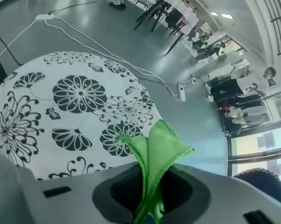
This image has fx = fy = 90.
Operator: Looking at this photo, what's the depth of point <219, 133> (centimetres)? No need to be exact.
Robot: 169 centimetres
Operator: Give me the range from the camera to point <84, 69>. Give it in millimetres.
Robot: 177 millimetres
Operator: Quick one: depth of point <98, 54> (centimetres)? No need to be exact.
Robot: 69 centimetres
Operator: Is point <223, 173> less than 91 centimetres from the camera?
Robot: No
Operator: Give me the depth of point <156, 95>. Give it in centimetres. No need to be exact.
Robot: 88 centimetres
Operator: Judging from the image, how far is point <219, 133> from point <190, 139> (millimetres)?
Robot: 1491 millimetres
